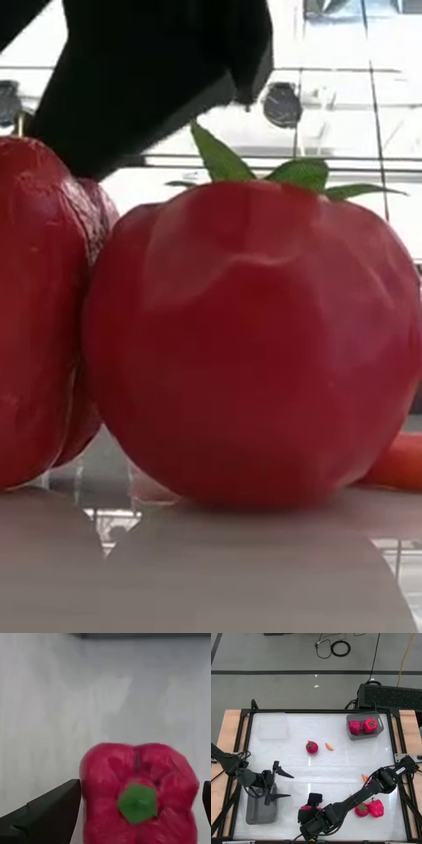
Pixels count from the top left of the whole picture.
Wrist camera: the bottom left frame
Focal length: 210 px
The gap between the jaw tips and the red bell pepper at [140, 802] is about 2 cm.
